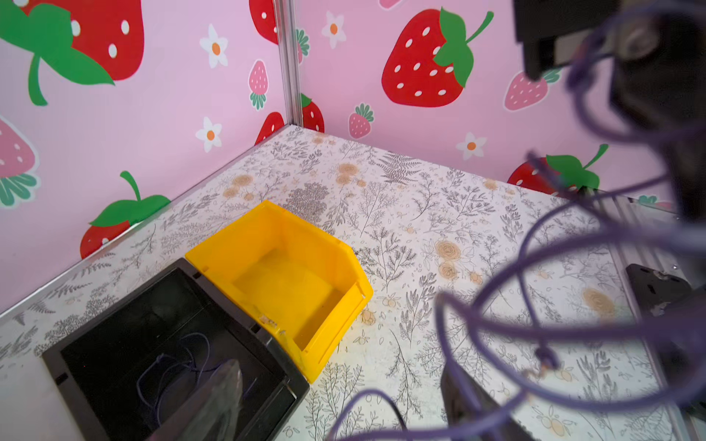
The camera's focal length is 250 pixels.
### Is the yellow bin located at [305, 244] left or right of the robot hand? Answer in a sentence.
To grasp the yellow bin, the jaws have to slide left.

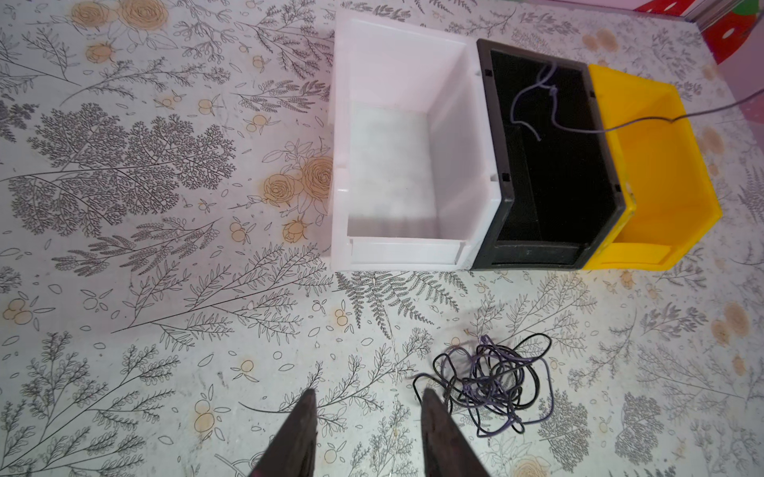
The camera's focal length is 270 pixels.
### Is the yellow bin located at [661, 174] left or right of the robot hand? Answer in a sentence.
To grasp the yellow bin located at [661, 174], the jaws have to slide right.

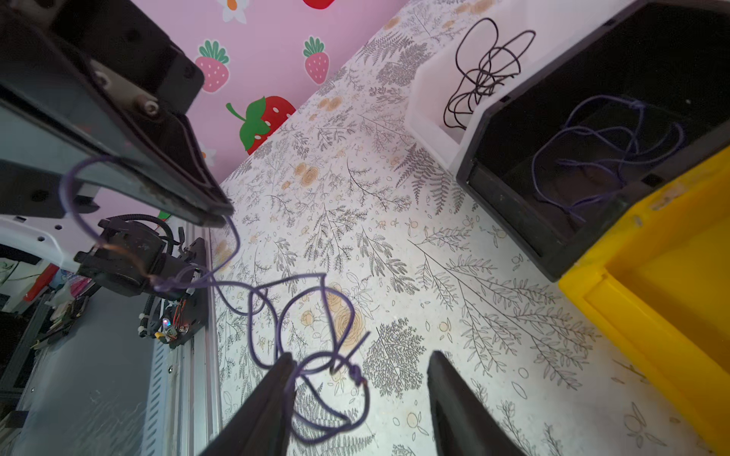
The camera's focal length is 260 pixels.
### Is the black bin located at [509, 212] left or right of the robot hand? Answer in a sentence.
To grasp the black bin located at [509, 212], the jaws have to slide right.

